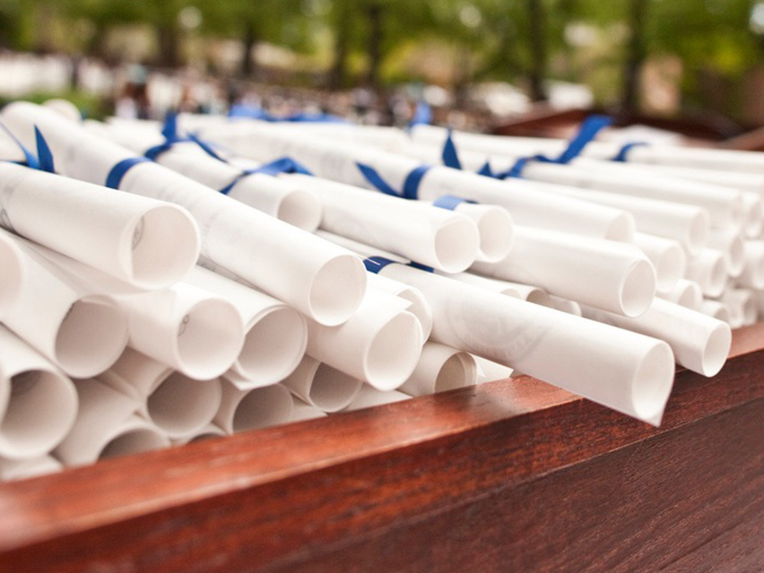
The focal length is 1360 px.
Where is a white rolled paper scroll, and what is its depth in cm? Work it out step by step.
Pixel: (217, 219)
Edges: (9, 106), (357, 302)
Apparent span = sqrt((357 - 9)^2 + (302 - 106)^2) = 399 px
True span ≈ 16.3 cm
Distance = focal length * true span / apparent span = 1360 * 16.3 / 399 = 55.6 cm
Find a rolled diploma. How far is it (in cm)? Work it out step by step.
Pixel: (442, 183)
Edges: (225, 138), (634, 229)
Apparent span = sqrt((634 - 225)^2 + (229 - 138)^2) = 419 px
True span ≈ 22.0 cm
Distance = focal length * true span / apparent span = 1360 * 22.0 / 419 = 71.4 cm
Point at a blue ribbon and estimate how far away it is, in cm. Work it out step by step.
Pixel: (270, 171)
Edges: (219, 190), (299, 163)
Apparent span = sqrt((299 - 219)^2 + (190 - 163)^2) = 84 px
True span ≈ 4.6 cm
Distance = focal length * true span / apparent span = 1360 * 4.6 / 84 = 74.5 cm
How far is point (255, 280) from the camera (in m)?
0.543
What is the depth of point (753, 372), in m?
0.668
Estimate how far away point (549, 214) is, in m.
0.685
